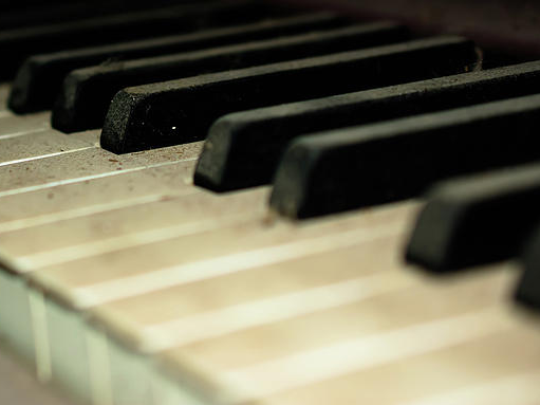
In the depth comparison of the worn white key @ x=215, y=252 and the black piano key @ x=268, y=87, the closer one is the worn white key.
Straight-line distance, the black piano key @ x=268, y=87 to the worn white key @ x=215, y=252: 72 mm.
